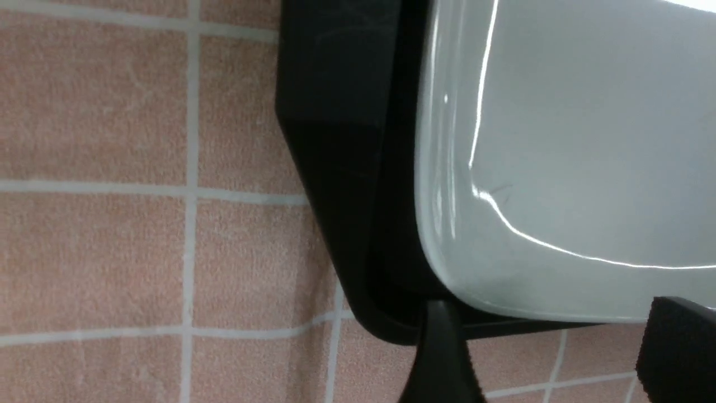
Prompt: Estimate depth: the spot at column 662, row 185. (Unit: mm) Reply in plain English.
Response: The spot at column 662, row 185 has a depth from the camera of 186 mm.

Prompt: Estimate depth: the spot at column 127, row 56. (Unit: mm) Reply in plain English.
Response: The spot at column 127, row 56 has a depth from the camera of 121 mm.

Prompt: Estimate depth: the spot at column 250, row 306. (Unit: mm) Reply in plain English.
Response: The spot at column 250, row 306 has a depth from the camera of 151 mm.

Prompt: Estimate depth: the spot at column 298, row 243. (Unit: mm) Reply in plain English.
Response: The spot at column 298, row 243 has a depth from the camera of 151 mm.

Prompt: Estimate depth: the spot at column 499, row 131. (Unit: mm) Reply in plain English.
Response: The spot at column 499, row 131 has a depth from the camera of 155 mm.

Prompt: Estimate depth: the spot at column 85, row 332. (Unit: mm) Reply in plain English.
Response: The spot at column 85, row 332 has a depth from the camera of 137 mm.

